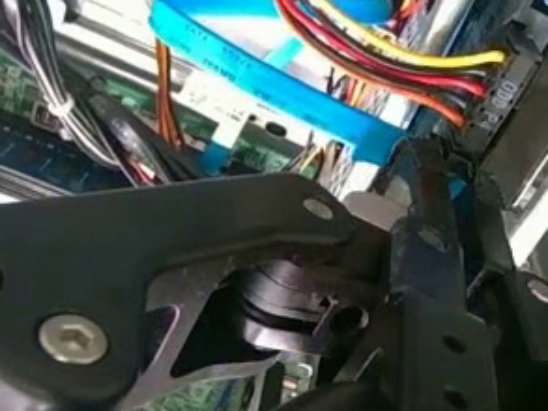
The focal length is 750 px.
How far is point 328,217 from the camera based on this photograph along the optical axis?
0.111m

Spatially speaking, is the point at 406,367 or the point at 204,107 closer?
the point at 406,367

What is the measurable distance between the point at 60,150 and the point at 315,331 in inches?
9.01

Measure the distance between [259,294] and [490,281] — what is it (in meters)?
0.041

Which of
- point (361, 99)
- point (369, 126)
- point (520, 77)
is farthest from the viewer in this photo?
point (361, 99)

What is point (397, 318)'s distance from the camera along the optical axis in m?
0.093

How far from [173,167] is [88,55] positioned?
0.282 feet

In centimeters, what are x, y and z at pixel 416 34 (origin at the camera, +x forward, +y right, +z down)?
(16.9, 3.3, -3.9)

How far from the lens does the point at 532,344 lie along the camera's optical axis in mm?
105

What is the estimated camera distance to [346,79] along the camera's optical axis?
0.242m

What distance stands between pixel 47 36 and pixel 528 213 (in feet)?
0.502

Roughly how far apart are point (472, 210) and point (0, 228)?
85mm

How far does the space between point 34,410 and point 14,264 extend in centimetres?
1.7

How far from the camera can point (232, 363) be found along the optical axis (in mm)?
112

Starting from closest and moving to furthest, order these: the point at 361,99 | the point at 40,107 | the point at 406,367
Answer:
the point at 406,367
the point at 361,99
the point at 40,107

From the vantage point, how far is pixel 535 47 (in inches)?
5.50

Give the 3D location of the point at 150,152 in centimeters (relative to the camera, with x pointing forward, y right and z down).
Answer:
(25.7, -4.0, -1.7)

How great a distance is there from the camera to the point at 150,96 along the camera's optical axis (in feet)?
1.048

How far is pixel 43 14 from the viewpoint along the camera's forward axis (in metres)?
0.235

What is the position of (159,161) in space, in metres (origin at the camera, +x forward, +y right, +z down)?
(0.257, -0.037, -0.014)

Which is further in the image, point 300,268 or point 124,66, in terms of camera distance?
point 124,66

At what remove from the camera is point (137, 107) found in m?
0.326

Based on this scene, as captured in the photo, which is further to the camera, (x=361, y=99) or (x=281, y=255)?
(x=361, y=99)
